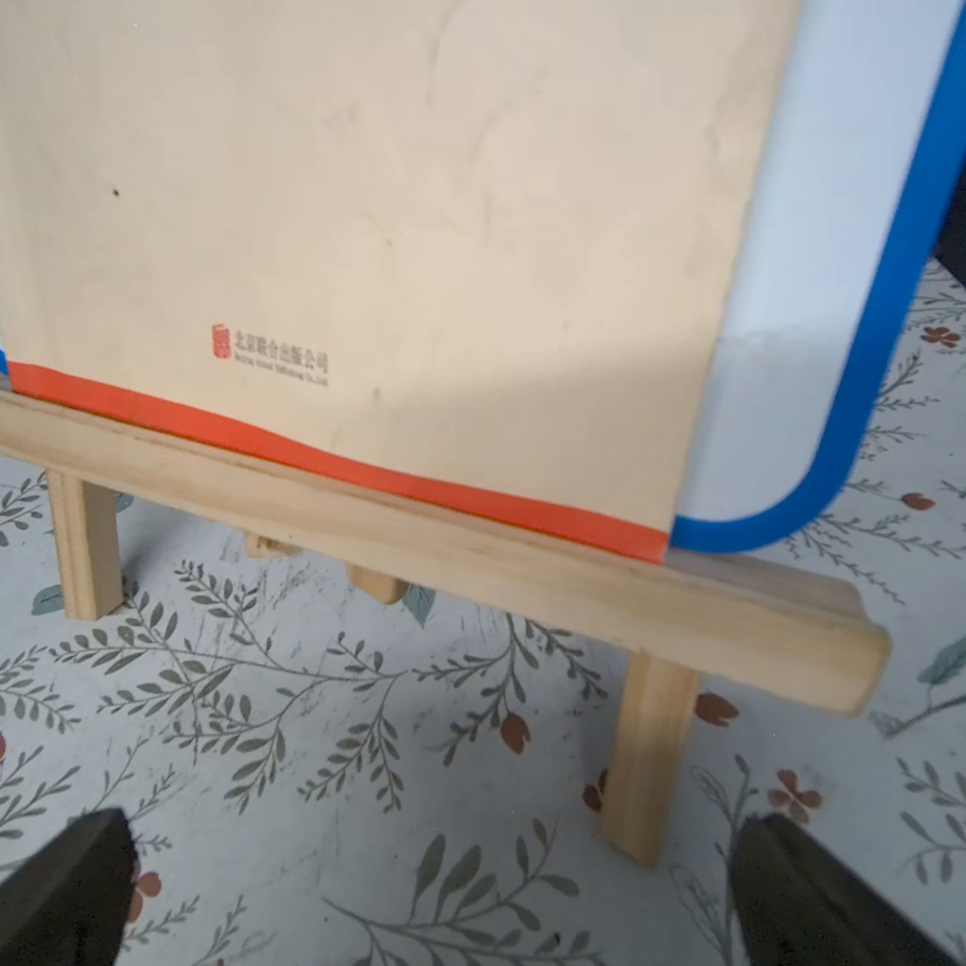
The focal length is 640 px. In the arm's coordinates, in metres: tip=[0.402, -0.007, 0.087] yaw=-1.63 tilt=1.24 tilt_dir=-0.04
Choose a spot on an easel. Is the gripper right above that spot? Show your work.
Easel: pixel (391, 536)
Going straight down, the gripper lands at: (461, 961)
Error right in the picture ≈ -0.010 m
Error up in the picture ≈ 0.053 m
Picture right, in the arm's axes = (cos(yaw), sin(yaw)) = (cos(-1.63), sin(-1.63)) = (-0.059, -0.998)
Picture up, in the arm's axes = (-sin(yaw), cos(yaw)) = (0.998, -0.059)
Move = error right · picture right + error up · picture up = -0.010 · (-0.059, -0.998) + 0.053 · (0.998, -0.059) = (0.053, 0.007) m
Target = tip + move = (0.402, -0.007) + (0.053, 0.007) = (0.455, 0.000) m
Distance to move = √(0.053² + 0.007²) = 0.053 m
Lined up (within 0.02 m)? 0.053 ≥ 0.02, so no
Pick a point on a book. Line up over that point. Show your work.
Book: pixel (391, 169)
Going straight down, the gripper lands at: (461, 961)
Error right in the picture ≈ -0.006 m
Error up in the picture ≈ 0.078 m
Picture right, in the arm's axes = (cos(yaw), sin(yaw)) = (cos(-1.63), sin(-1.63)) = (-0.059, -0.998)
Picture up, in the arm's axes = (-sin(yaw), cos(yaw)) = (0.998, -0.059)
Move = error right · picture right + error up · picture up = -0.006 · (-0.059, -0.998) + 0.078 · (0.998, -0.059) = (0.078, 0.001) m
Target = tip + move = (0.402, -0.007) + (0.078, 0.001) = (0.480, -0.006) m
Distance to move = √(0.078² + 0.001²) = 0.078 m
Lined up already (within 0.02 m)? 0.078 ≥ 0.02, so no
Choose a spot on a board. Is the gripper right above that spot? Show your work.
Board: pixel (838, 219)
Going straight down, the gripper lands at: (461, 961)
Error right in the picture ≈ 0.062 m
Error up in the picture ≈ 0.061 m
Picture right, in the arm's axes = (cos(yaw), sin(yaw)) = (cos(-1.63), sin(-1.63)) = (-0.059, -0.998)
Picture up, in the arm's axes = (-sin(yaw), cos(yaw)) = (0.998, -0.059)
Move = error right · picture right + error up · picture up = 0.062 · (-0.059, -0.998) + 0.061 · (0.998, -0.059) = (0.057, -0.065) m
Target = tip + move = (0.402, -0.007) + (0.057, -0.065) = (0.459, -0.072) m
Distance to move = √(0.057² + (-0.065)²) = 0.086 m
Lined up (within 0.02 m)? 0.086 ≥ 0.02, so no
